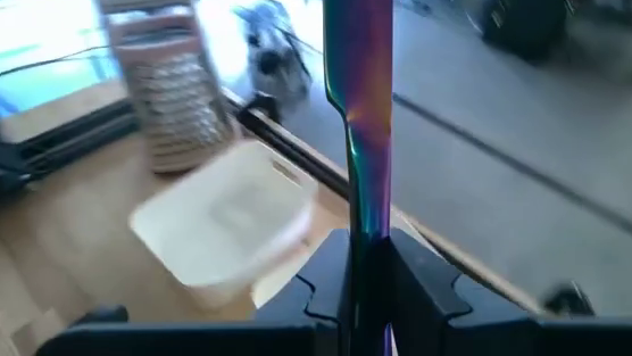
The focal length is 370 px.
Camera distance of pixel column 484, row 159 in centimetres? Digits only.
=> 184
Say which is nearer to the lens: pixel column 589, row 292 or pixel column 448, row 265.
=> pixel column 448, row 265
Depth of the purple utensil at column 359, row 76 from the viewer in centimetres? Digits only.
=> 9
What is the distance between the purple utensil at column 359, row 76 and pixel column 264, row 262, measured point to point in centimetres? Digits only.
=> 39
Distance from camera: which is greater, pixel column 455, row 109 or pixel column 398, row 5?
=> pixel column 398, row 5
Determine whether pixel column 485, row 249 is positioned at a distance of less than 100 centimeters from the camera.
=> no
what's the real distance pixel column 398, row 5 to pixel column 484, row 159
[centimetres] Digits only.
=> 183
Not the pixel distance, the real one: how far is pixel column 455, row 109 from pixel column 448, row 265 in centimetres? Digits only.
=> 224
